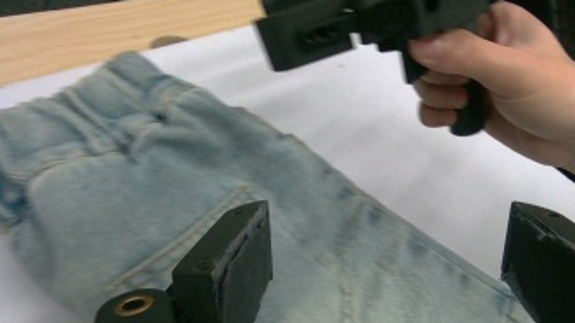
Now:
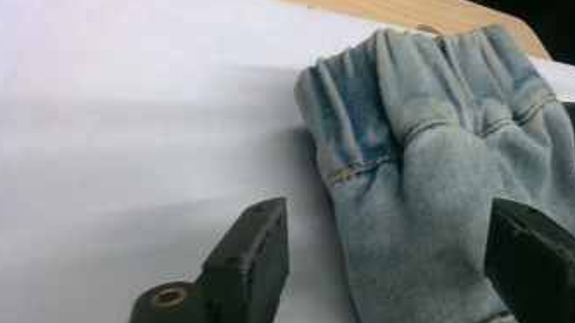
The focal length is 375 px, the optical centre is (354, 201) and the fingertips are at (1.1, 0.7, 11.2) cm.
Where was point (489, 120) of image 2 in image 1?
[128, 132]
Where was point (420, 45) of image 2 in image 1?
[37, 108]
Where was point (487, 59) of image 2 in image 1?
[116, 86]
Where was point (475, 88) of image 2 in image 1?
[110, 113]
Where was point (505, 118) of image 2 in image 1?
[142, 124]
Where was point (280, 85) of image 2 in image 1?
out of view
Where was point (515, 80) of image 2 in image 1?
[145, 90]
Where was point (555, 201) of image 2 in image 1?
[232, 157]
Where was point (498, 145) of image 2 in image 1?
[150, 145]
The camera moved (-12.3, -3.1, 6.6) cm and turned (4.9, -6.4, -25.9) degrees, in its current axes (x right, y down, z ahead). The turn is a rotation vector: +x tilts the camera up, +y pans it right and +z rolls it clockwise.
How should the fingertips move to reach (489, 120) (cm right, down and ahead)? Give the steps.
Match in image 1: (128, 132)
Lens distortion: small
Without the rotation = (128, 132) rotated by (-4.9, 6.4, 25.9) degrees = (226, 91)
Disparity in x = 226 - 489 = -263 px
Pixels from centre = 226 - 354 = -128 px
Depth = (focal length * move right - pixels from centre * move ahead) / disparity = (375 * (-12.3) - (-128) * 6.6) / (-263) = (-4612.5 - (-844.8)) / (-263) = -3767.7 / (-263) = 14.3 cm
Right of the camera = (x - centre x) * depth / focal length = (489 - 354) * 14.3 / 375 = 5.1 cm
Down from the camera = (y - centre y) * depth / focal length = (120 - 201) * 14.3 / 375 = -3.1 cm
From the fingertips = (right, down, depth) - fingertips = (5.1, -3.1, 14.3) - (1.1, 0.7, 11.2) = (4.0, -3.8, 3.1) cm
Between the fingers? no
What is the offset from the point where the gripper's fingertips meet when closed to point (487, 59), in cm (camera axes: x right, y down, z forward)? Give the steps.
Match in image 1: (116, 86)
Lens distortion: small
Without the rotation = (116, 86) rotated by (-4.9, 6.4, 25.9) degrees = (236, 49)
Disparity in x = 236 - 487 = -251 px
Pixels from centre = 236 - 354 = -118 px
Depth = (focal length * move right - pixels from centre * move ahead) / disparity = (375 * (-12.3) - (-118) * 6.6) / (-251) = (-4612.5 - (-778.8)) / (-251) = -3833.7 / (-251) = 15.3 cm
Right of the camera = (x - centre x) * depth / focal length = (487 - 354) * 15.3 / 375 = 5.4 cm
Down from the camera = (y - centre y) * depth / focal length = (59 - 201) * 15.3 / 375 = -5.8 cm
From the fingertips = (right, down, depth) - fingertips = (5.4, -5.8, 15.3) - (1.1, 0.7, 11.2) = (4.3, -6.5, 4.1) cm
Between the fingers? no
